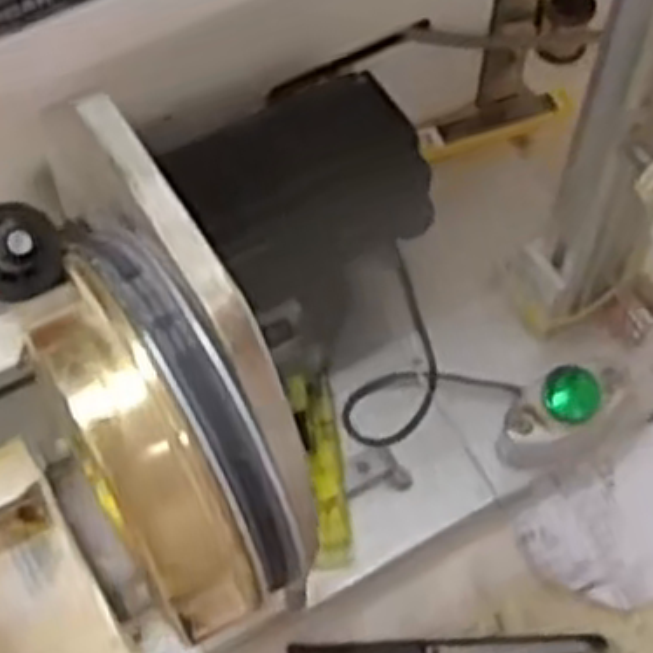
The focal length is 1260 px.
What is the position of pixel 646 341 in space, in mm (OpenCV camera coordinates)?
(135, 7, 529)

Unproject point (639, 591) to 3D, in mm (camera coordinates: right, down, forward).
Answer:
(124, 105, 495)

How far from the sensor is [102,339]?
0.341 meters

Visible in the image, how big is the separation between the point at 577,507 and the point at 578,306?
82mm

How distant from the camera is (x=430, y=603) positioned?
1.619 feet

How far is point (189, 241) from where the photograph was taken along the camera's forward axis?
33.7 cm

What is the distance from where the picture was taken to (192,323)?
33.0 cm

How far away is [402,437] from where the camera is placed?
19.95 inches

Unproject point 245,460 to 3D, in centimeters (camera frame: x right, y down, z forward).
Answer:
(-2.1, 3.5, 32.6)

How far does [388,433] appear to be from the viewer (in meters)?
0.508

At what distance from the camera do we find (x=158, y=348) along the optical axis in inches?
12.88

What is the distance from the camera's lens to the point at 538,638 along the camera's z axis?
48.8cm

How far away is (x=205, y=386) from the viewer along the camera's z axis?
324mm
